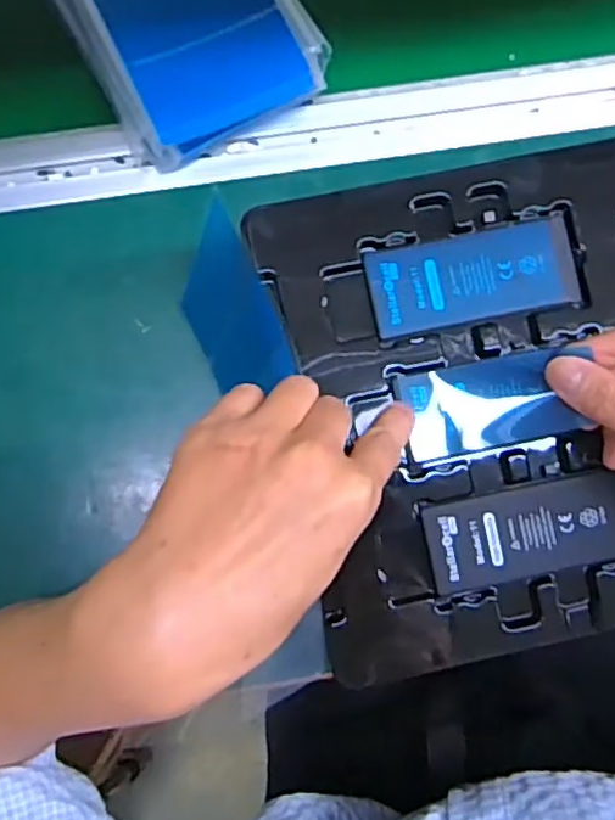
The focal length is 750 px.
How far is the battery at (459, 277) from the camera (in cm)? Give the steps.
Edges: (370, 299), (573, 257)
Actual size ≈ 10.1 cm
Apparent size = √((573 - 370)² + (299 - 257)²) = 207 px
Depth = focal length × actual size / apparent size = 750 × 10.1 / 207 = 36.6 cm
